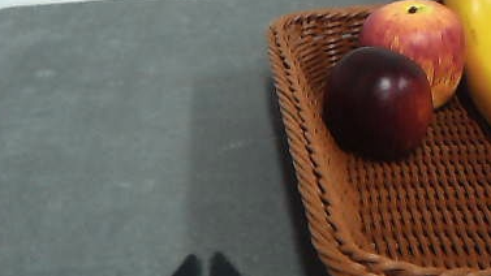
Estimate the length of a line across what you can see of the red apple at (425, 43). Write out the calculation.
Physical size ≈ 6.8 cm
Opposite edges: (381, 6), (462, 74)
Apparent size = √((462 − 381)² + (74 − 6)²) = 106 px
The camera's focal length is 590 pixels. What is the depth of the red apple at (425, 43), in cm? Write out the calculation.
Distance from the camera = focal length × physical size / apparent size = 590 × 6.8 / 106 = 37.8 cm
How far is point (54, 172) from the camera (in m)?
0.393
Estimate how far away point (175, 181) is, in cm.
37.4
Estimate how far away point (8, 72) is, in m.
0.547
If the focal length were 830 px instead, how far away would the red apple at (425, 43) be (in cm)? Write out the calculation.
Distance from the camera = focal length × physical size / apparent size = 830 × 6.8 / 106 = 53.2 cm
